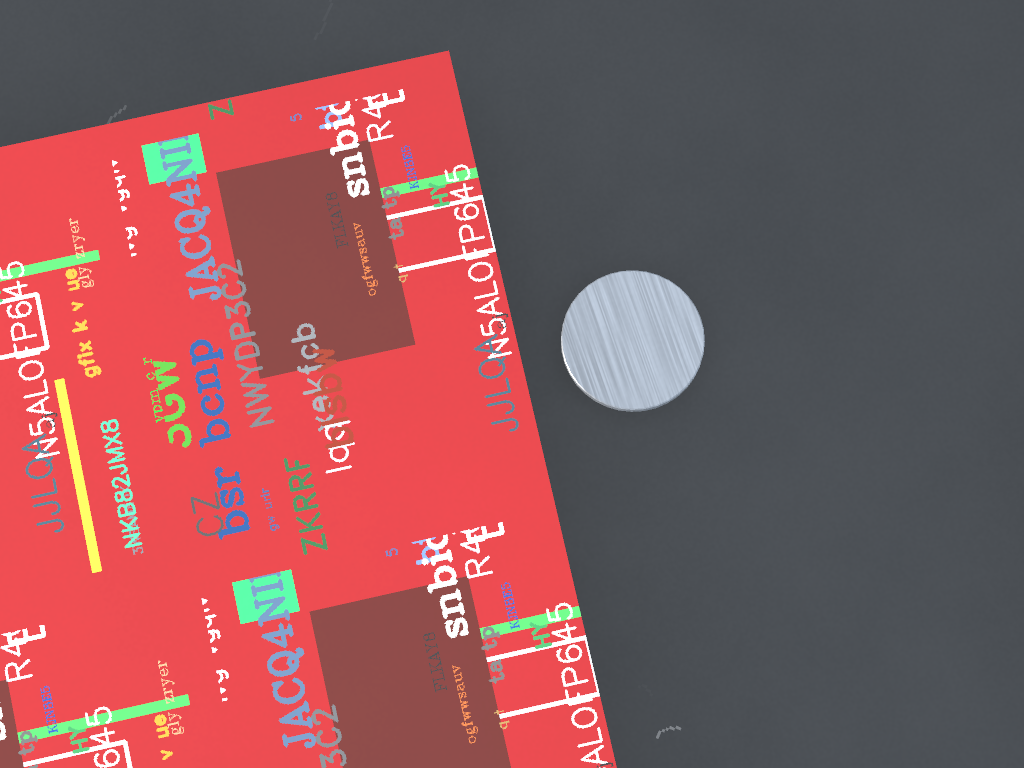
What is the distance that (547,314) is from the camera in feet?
1.696

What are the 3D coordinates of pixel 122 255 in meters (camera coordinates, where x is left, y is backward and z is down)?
(0.068, -0.501, -0.022)

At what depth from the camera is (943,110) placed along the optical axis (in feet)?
1.724

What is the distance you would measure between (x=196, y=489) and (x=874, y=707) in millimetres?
124

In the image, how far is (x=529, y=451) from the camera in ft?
1.617

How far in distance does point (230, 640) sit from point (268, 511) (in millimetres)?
23

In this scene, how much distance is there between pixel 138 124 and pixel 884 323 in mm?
138

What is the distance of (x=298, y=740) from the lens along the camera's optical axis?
48.2 cm

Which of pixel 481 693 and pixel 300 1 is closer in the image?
pixel 481 693

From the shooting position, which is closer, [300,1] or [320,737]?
[320,737]

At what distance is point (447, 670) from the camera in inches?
19.08

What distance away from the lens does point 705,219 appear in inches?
20.51

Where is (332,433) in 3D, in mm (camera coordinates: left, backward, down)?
(31, -494, 9)

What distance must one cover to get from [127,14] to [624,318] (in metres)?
0.108

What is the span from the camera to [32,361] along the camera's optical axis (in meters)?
0.496

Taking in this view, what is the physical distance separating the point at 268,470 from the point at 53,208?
0.061 m

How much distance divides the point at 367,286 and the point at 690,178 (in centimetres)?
6.5

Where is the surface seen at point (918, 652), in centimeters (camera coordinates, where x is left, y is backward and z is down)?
(-7.1, -50.3, 4.7)

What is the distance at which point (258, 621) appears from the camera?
486 mm

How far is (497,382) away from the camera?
496 mm
